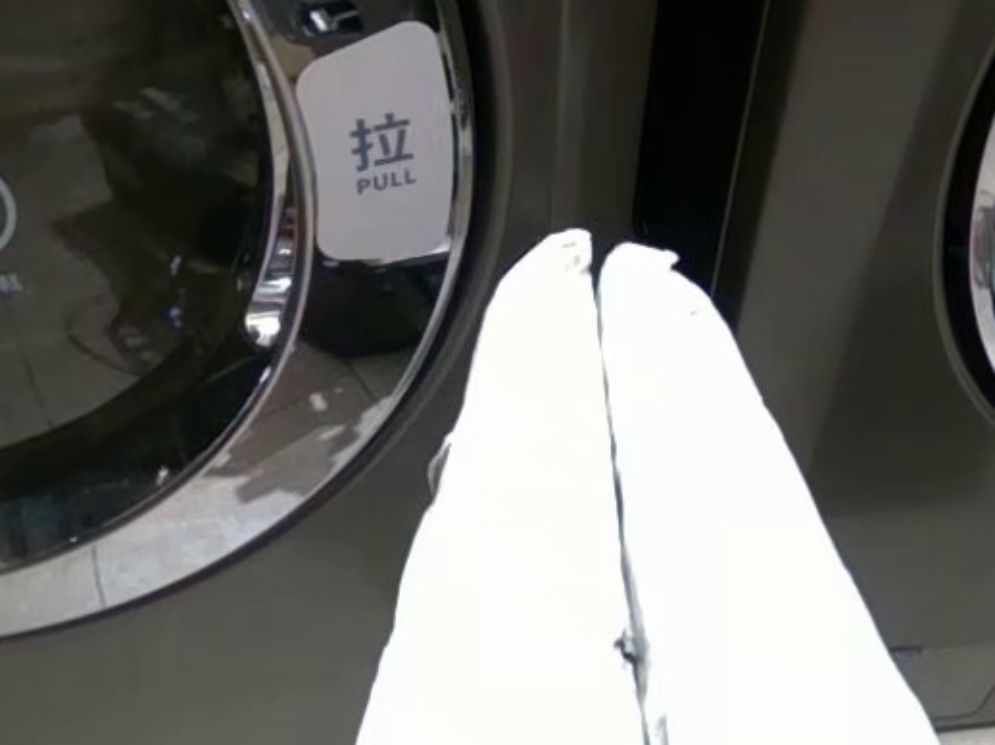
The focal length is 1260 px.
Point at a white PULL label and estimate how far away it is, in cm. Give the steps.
Position in the image: (381, 144)
Edges: (313, 160), (454, 137)
Apparent span = sqrt((454 - 313)^2 + (160 - 137)^2) = 143 px
Actual span ≈ 5.0 cm
Depth = focal length * actual span / apparent span = 1260 * 5.0 / 143 = 44.1 cm
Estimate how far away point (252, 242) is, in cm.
47.4
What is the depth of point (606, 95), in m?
0.470
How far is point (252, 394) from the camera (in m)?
0.524
